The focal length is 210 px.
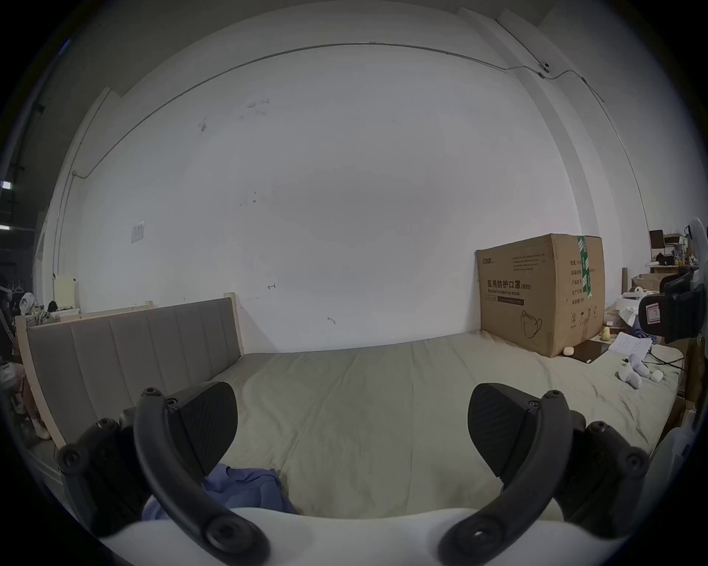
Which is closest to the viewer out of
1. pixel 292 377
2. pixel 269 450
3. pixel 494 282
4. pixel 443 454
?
pixel 443 454

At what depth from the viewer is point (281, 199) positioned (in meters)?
1.171

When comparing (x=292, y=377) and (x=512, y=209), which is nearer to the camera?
(x=292, y=377)

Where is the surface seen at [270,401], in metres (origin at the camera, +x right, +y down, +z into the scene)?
(-0.285, 0.399, 0.602)

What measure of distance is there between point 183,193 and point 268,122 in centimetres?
84.4

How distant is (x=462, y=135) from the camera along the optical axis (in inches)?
45.07

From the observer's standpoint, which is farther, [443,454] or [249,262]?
[249,262]

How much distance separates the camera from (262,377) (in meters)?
0.802

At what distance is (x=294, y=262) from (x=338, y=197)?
0.466m

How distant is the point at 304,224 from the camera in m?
1.174

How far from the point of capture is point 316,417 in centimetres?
51.8

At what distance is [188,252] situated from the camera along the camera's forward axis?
1.175m

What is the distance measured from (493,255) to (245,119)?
1982 mm

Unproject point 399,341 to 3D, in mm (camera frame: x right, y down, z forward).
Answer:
(268, 341, 1188)

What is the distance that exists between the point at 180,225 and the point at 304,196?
99.1 cm

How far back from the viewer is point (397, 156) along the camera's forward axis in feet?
3.809

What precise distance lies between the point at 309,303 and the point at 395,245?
599 mm

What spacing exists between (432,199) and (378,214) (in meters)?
0.357

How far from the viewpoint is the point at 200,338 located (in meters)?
0.775

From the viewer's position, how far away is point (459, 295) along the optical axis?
1182mm

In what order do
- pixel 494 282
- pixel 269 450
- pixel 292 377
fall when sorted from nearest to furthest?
pixel 269 450, pixel 292 377, pixel 494 282

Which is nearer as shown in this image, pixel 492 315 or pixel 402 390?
pixel 402 390

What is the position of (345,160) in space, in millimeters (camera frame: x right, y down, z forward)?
(-54, -772, 1164)
